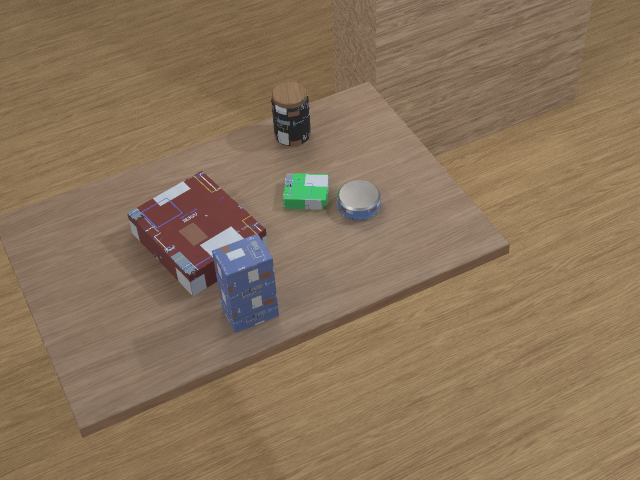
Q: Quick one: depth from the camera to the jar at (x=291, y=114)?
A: Around 2.14 m.
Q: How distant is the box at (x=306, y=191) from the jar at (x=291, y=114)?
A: ~0.17 m
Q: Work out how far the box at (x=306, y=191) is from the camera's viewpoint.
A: I'd say 2.08 m.
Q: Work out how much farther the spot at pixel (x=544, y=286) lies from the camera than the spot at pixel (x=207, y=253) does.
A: Estimated 1.06 m.
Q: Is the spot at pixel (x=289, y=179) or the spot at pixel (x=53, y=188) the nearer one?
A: The spot at pixel (x=289, y=179) is the nearer one.
